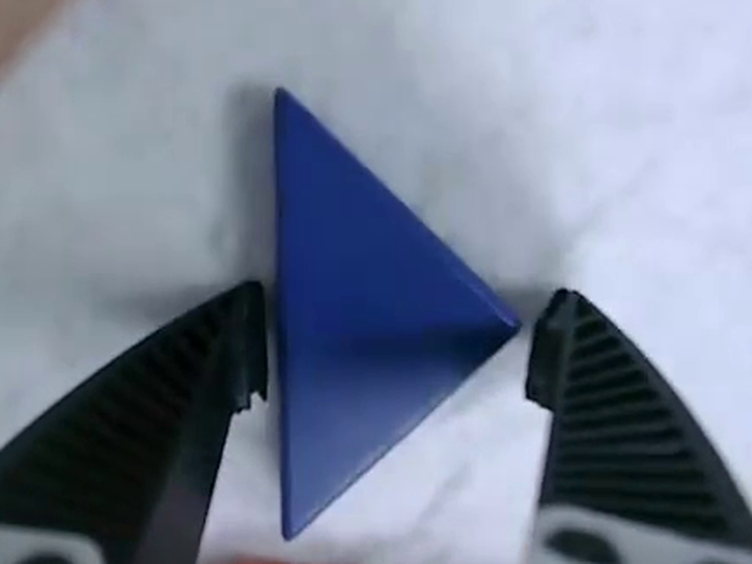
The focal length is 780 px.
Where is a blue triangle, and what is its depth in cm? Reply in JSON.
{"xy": [385, 321], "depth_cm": 11.3}
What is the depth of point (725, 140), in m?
0.12
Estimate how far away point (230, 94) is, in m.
0.11
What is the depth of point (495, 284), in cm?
11.9
